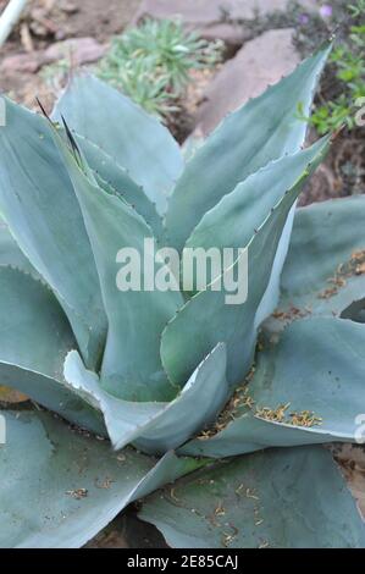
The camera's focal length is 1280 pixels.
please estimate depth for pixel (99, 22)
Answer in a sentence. Along the camera's viewing axis, pixel (99, 22) is 3.38 meters out.
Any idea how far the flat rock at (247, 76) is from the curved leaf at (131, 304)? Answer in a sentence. The curved leaf at (131, 304) lies at a distance from the flat rock at (247, 76) of about 1.09 meters.
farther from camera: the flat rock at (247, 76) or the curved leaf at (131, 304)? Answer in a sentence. Of the two, the flat rock at (247, 76) and the curved leaf at (131, 304), the farther is the flat rock.
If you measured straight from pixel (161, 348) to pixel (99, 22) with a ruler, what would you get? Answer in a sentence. A straight line from pixel (161, 348) to pixel (99, 22) would be 1.84 meters long.
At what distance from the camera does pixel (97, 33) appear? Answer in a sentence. Pixel (97, 33) is at a depth of 3.34 meters.
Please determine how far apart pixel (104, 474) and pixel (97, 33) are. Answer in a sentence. Measured point to point, pixel (104, 474) and pixel (97, 33) are 1.81 meters apart.
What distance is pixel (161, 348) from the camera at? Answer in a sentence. Seen from the camera, pixel (161, 348) lies at a depth of 1.73 meters.
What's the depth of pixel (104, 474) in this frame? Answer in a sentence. The distance from the camera to pixel (104, 474) is 1.79 meters.
